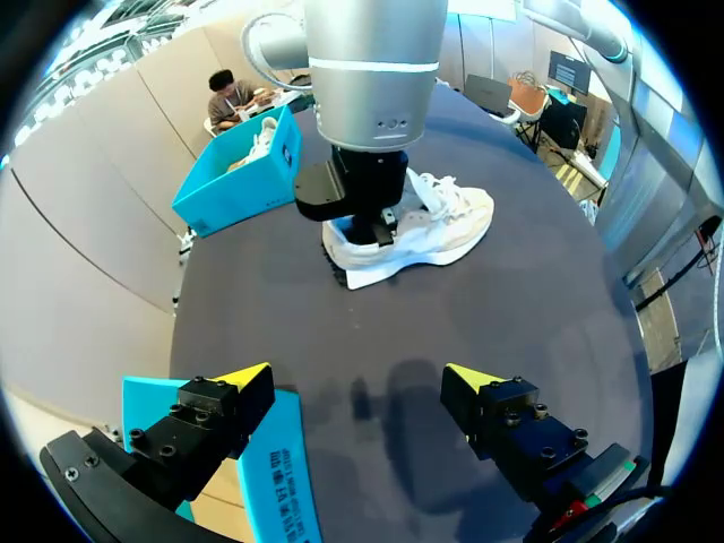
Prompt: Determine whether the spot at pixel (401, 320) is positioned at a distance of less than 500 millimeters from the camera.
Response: Yes

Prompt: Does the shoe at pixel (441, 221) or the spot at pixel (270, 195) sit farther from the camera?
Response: The spot at pixel (270, 195)

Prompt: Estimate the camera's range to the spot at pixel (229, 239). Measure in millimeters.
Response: Roughly 519 millimeters

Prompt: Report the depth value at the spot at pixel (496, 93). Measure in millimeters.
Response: Roughly 1000 millimeters

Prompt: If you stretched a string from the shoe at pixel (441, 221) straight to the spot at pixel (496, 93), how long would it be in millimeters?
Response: Roughly 1507 millimeters

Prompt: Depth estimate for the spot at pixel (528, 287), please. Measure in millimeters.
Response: Roughly 312 millimeters

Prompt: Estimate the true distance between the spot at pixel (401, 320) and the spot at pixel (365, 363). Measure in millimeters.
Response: Roughly 79 millimeters

